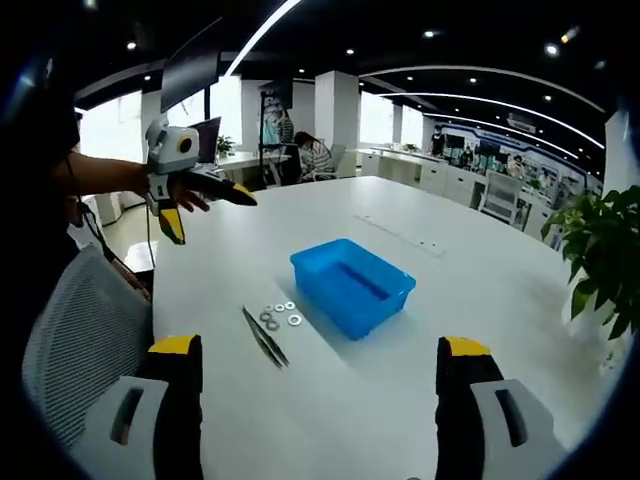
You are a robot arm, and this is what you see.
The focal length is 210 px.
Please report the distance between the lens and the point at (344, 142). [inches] 163.2
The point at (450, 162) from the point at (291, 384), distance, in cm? 548.2
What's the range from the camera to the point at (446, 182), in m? 2.189
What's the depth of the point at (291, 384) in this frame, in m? 0.198
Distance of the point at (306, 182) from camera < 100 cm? no
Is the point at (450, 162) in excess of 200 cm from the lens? yes
